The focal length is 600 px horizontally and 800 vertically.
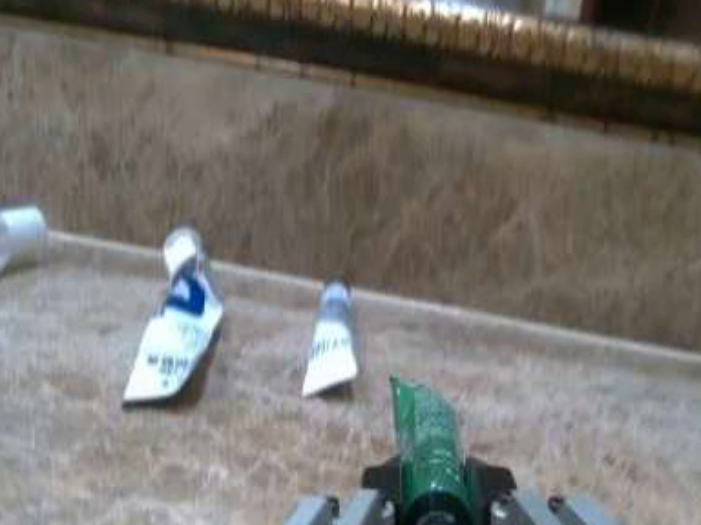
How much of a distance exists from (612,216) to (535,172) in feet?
0.217

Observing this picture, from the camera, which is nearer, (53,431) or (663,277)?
(53,431)

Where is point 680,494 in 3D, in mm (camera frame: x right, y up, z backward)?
(178, -94, -303)

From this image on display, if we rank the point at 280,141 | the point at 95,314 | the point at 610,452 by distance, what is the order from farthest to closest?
the point at 280,141
the point at 95,314
the point at 610,452

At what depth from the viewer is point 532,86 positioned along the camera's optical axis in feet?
1.446

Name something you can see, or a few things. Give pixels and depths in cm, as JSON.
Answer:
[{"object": "small tubes", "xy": [176, 332], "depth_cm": 37.7}]

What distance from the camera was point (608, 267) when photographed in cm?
46.0

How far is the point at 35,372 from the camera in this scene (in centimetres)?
34.2

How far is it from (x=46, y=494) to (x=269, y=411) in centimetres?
11.1

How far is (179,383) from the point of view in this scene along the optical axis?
33.1 cm

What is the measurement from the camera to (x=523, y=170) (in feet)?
1.501

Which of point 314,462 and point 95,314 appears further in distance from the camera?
point 95,314

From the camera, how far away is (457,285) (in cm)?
48.2

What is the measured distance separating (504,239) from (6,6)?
0.414 metres

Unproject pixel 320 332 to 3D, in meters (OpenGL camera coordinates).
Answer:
(-0.019, -0.035, -0.395)

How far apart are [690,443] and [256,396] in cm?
26.5

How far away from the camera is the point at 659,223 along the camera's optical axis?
0.448 m

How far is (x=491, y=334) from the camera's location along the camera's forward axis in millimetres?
455
